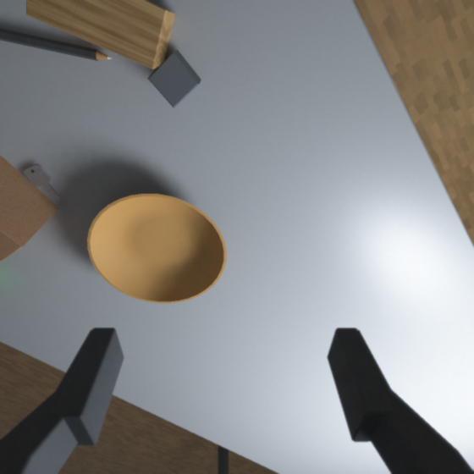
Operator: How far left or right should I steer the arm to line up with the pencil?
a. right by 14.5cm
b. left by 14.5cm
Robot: b. left by 14.5cm
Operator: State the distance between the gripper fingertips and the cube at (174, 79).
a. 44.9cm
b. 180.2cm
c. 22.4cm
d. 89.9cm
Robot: c. 22.4cm
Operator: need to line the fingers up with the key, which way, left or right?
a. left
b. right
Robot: a. left
